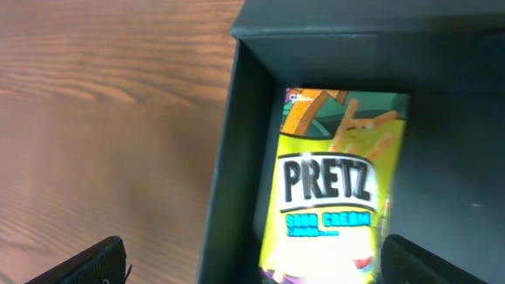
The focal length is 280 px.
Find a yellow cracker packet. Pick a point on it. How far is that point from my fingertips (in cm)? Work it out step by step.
Where the fingertips would meet: pixel (248, 258), depth ≈ 9.5 cm
Yellow cracker packet: pixel (343, 125), depth ≈ 18.4 cm
Ahead = object depth - fingertip depth = 18.4 - 9.5 = 8.9 cm
Right of the fingertips ≈ 6.2 cm
Down from the fingertips ≈ -5.4 cm
Straight-line distance = √(ahead² + right² + down²) = √(8.9² + 6.2² + (-5.4)²) = 12.1 cm
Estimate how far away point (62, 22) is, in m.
0.355
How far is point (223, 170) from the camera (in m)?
0.166
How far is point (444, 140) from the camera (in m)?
0.187
